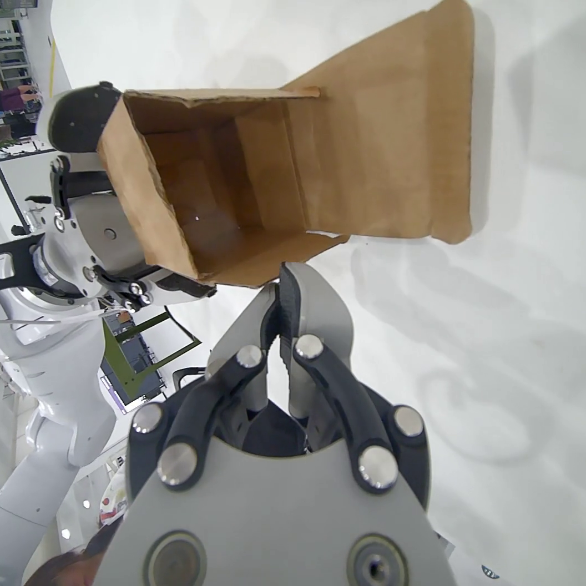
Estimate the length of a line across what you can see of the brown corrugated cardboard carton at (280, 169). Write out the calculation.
Real size ≈ 16.5 cm
Opposite edges: (127, 214), (470, 115)
Apparent size = √((470 - 127)² + (214 - 115)²) = 357 px
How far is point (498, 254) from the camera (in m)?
0.101
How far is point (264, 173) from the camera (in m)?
0.166
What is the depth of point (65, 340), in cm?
29.1
